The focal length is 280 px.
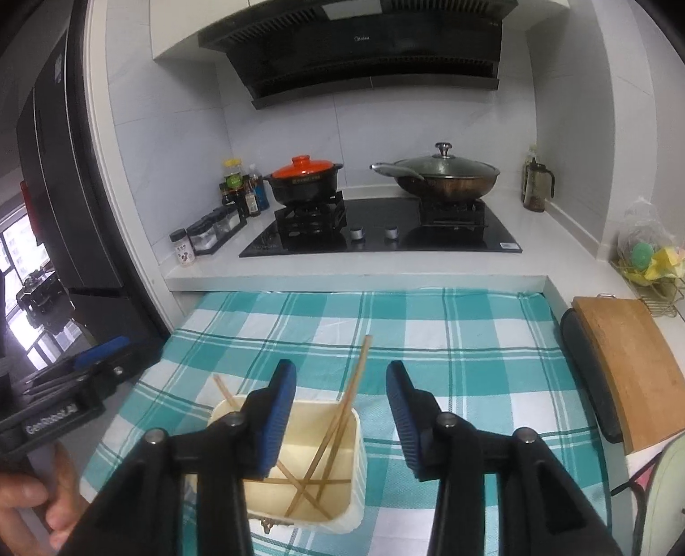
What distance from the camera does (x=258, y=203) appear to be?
1078 mm

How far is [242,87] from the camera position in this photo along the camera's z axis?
89.2 centimetres

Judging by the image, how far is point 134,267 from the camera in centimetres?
63.9

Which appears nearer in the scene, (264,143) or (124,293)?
(124,293)

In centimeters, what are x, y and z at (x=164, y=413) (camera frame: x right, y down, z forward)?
(-32.8, 24.4, 38.3)

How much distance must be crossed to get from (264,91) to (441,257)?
33.25 inches

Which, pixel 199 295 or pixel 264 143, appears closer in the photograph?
pixel 199 295

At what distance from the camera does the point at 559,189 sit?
2.244ft

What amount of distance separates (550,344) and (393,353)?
310 millimetres

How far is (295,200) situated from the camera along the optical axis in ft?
2.602

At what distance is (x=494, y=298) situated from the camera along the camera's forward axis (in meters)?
0.524

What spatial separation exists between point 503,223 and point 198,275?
0.906m

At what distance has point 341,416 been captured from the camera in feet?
0.825

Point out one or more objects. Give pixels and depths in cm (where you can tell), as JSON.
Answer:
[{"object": "dark fridge", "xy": [75, 208]}, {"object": "wooden cutting board", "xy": [631, 369]}, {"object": "lidded wok", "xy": [443, 177], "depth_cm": 60.1}, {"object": "orange-lidded pot", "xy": [306, 181], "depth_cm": 74.7}, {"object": "black hob", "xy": [380, 235], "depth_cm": 72.2}]

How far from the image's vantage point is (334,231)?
78.8cm

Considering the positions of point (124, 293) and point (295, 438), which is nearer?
point (295, 438)

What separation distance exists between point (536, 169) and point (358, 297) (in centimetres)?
78.9

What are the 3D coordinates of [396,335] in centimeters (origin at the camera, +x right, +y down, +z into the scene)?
(10.0, 10.4, 49.1)
